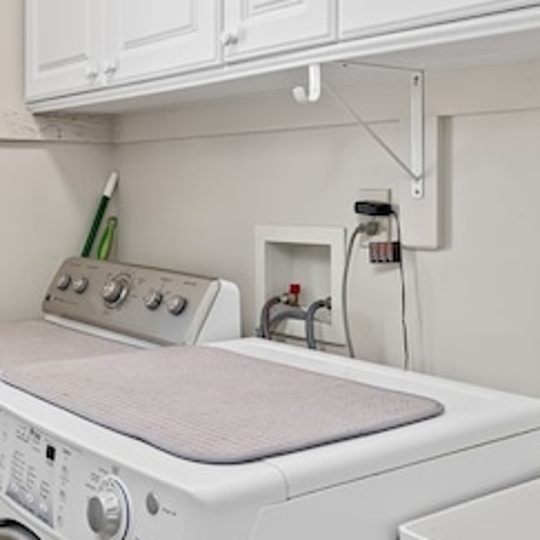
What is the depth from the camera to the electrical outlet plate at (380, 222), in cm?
172.6
